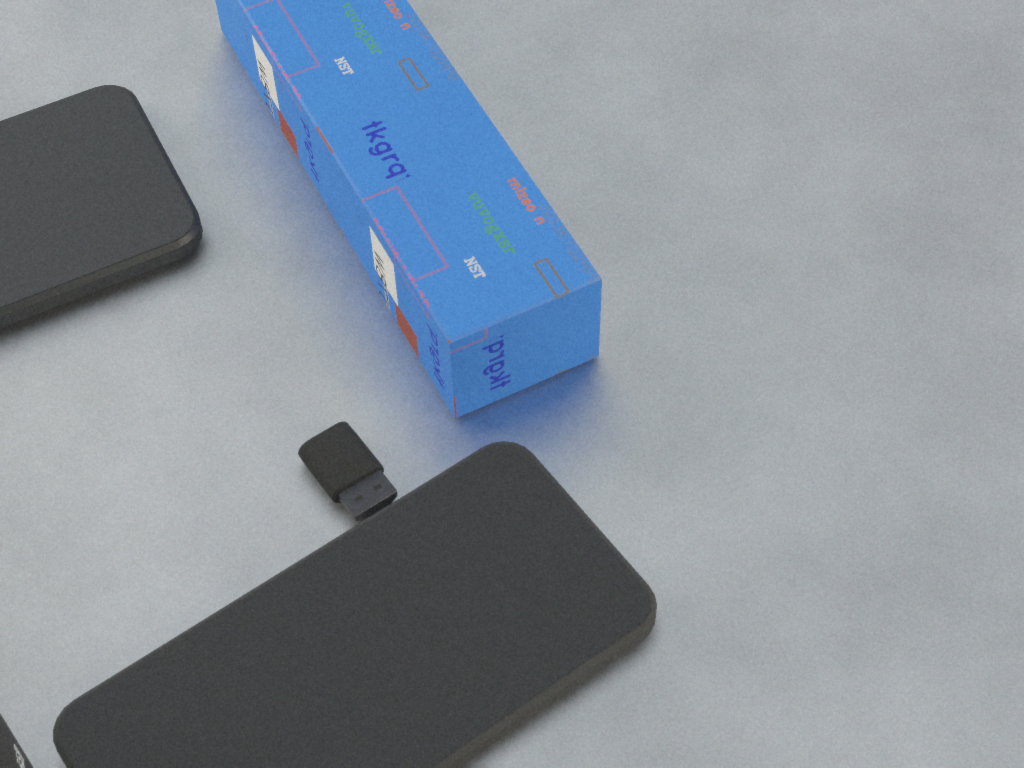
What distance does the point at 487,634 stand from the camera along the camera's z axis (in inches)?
18.02

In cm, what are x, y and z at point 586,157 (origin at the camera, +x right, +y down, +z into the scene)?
(2.4, -7.3, 56.4)

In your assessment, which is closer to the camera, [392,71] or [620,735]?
[620,735]

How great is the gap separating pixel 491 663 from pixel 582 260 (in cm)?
11.6

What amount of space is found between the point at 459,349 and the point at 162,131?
0.155m

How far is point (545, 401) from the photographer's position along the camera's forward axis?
0.510 meters

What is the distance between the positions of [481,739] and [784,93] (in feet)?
0.823

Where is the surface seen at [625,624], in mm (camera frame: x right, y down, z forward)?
(30, 63, 459)

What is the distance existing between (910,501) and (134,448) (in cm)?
22.1

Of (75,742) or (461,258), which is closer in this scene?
(75,742)

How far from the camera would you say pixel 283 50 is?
540 millimetres

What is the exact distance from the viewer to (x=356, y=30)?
544mm

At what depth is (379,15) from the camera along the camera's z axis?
548 mm

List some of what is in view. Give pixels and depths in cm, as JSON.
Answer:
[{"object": "plug", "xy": [348, 471], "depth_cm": 48.7}]

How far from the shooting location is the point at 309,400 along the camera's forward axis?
0.511 m

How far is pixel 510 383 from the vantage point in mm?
505

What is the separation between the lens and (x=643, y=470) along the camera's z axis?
0.495m

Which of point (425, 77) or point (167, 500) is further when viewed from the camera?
point (425, 77)
